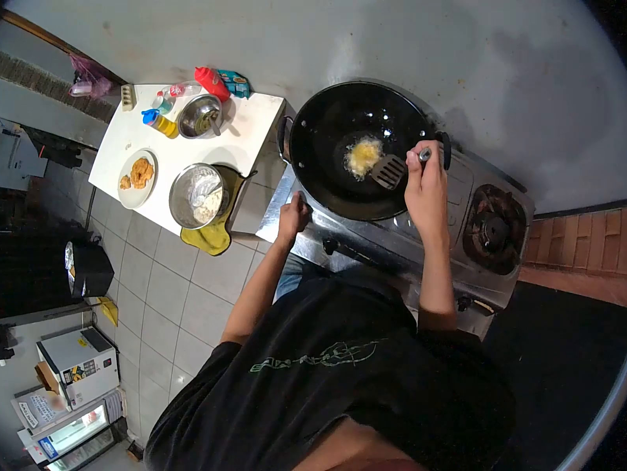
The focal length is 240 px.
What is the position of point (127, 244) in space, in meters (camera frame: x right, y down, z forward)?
(-1.718, 0.088, 1.749)

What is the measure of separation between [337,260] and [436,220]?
1.339ft

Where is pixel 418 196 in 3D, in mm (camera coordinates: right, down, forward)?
(144, -52, 306)

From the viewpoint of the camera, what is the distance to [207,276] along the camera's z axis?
1.574 meters

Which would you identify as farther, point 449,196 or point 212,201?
point 212,201

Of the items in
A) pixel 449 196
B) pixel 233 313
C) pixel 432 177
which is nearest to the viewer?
pixel 432 177

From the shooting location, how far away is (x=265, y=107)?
0.770m

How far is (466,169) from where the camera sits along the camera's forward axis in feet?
1.788

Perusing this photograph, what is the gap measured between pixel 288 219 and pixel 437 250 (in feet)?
1.057

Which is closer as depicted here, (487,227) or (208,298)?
(487,227)

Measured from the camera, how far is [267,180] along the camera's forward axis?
4.996 ft

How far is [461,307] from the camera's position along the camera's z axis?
0.565 m

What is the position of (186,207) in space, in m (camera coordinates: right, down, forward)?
(-0.442, -0.098, 0.758)

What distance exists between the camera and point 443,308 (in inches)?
13.69

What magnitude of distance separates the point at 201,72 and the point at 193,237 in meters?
0.583

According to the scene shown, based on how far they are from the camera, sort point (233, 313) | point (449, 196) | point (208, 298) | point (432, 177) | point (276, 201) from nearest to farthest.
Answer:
1. point (432, 177)
2. point (233, 313)
3. point (449, 196)
4. point (276, 201)
5. point (208, 298)

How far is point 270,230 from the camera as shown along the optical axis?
0.707 meters

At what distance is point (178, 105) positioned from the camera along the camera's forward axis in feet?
2.705

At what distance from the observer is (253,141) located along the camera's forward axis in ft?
2.496

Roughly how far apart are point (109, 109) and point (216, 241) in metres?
2.019

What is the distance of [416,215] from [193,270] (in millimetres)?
1662

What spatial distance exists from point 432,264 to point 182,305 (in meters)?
1.822

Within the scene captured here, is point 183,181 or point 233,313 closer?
point 233,313
